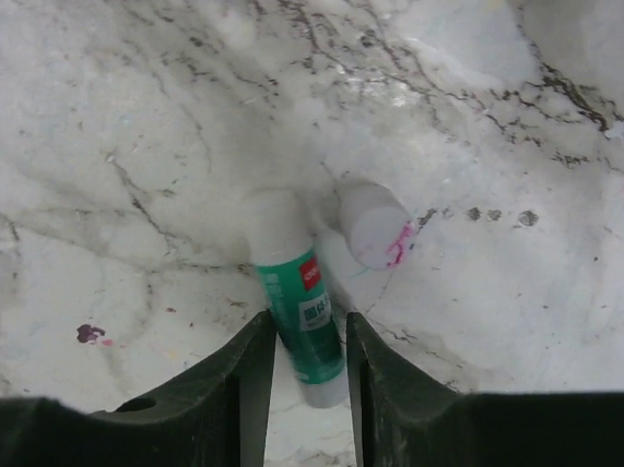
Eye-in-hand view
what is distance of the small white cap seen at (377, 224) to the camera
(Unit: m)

0.119 m

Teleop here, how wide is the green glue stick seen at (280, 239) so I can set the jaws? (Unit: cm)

1.8 cm

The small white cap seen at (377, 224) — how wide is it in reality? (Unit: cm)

1.8 cm

